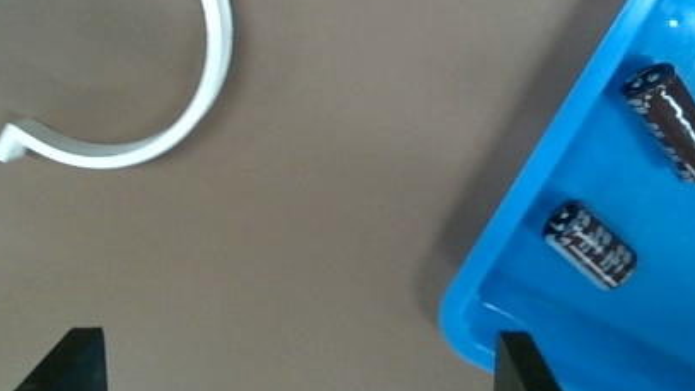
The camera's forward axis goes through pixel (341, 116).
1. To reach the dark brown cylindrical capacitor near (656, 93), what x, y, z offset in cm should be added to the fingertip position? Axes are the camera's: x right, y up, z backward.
(17.0, 7.4, -17.1)
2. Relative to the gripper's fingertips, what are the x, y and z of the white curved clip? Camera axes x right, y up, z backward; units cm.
(-17.4, 5.1, -22.1)
